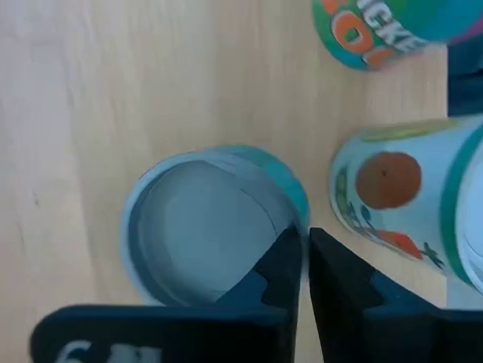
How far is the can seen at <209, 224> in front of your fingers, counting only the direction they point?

Around 0.012 m forward.

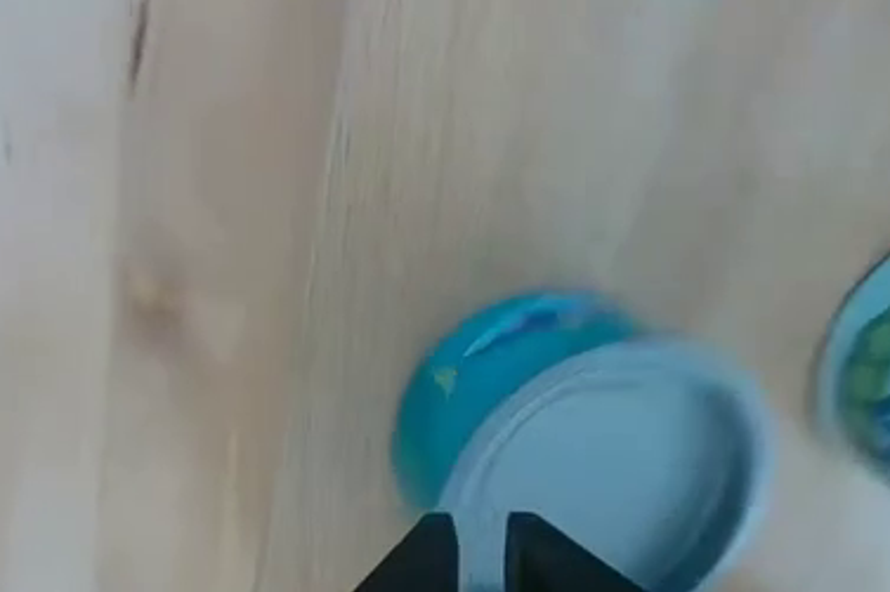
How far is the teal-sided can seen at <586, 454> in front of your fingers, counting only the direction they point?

Around 0.038 m forward.

